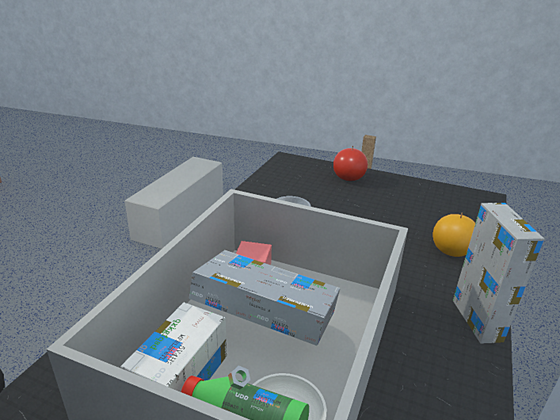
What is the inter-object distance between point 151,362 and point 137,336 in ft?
0.305

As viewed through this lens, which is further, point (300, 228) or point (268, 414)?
point (300, 228)

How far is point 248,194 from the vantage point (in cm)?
76.1

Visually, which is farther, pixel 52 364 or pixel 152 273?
pixel 152 273

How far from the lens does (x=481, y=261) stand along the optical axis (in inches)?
25.14

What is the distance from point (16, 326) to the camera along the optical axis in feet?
5.679

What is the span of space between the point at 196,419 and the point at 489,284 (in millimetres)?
430

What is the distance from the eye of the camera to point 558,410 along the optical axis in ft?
3.867

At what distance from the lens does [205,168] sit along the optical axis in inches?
98.99

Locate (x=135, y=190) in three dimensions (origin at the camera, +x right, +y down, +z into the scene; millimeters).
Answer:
(-880, -118, 2753)

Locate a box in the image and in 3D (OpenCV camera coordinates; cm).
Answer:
[181, 348], at (-11.4, 16.0, 51.9)

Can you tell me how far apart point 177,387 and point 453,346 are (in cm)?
38.5

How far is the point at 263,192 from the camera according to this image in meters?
1.034

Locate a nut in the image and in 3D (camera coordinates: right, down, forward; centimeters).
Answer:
(245,375), at (-3.6, 17.3, 46.9)

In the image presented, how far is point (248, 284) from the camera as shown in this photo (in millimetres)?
574

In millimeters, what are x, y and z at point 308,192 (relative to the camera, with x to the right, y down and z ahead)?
(65, -39, 1038)

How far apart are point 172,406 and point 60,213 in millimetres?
2360

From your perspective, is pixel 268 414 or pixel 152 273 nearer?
pixel 268 414

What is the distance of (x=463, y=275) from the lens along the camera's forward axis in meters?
0.688
